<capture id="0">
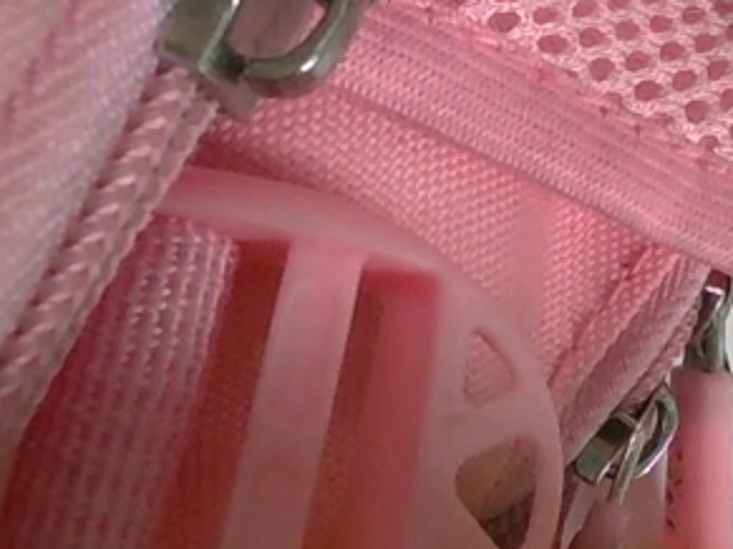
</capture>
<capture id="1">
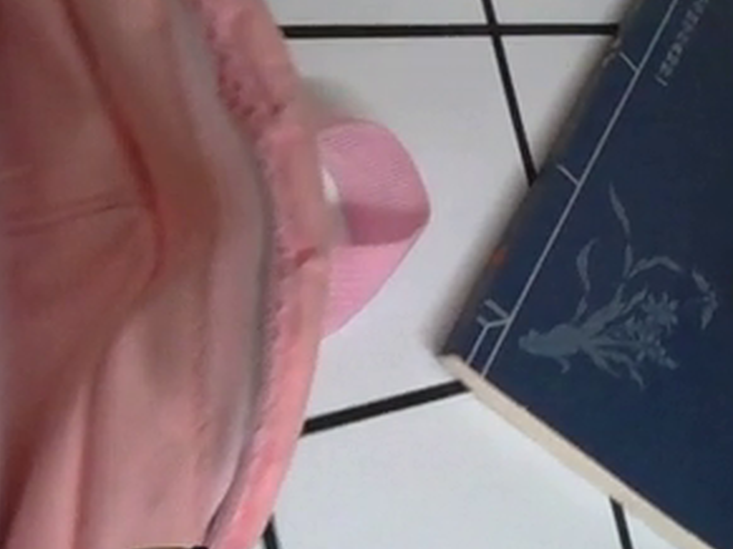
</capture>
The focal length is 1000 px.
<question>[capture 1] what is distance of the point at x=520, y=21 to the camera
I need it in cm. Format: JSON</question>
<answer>{"estimate_cm": 30.0}</answer>
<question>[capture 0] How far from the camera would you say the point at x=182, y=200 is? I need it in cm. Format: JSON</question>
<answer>{"estimate_cm": 6.8}</answer>
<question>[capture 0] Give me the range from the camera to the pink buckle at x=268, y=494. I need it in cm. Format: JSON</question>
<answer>{"estimate_cm": 6.5}</answer>
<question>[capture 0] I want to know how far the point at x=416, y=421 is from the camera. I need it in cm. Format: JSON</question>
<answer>{"estimate_cm": 6.9}</answer>
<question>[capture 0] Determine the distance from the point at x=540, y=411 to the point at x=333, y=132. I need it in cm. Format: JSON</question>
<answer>{"estimate_cm": 2.7}</answer>
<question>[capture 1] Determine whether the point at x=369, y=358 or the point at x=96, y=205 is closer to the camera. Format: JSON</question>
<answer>{"estimate": "point at x=96, y=205"}</answer>
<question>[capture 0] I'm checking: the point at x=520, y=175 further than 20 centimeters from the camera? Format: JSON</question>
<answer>{"estimate": false}</answer>
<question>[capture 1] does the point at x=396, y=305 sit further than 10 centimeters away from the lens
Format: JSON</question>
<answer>{"estimate": true}</answer>
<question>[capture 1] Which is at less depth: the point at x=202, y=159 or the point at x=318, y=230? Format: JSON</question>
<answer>{"estimate": "point at x=202, y=159"}</answer>
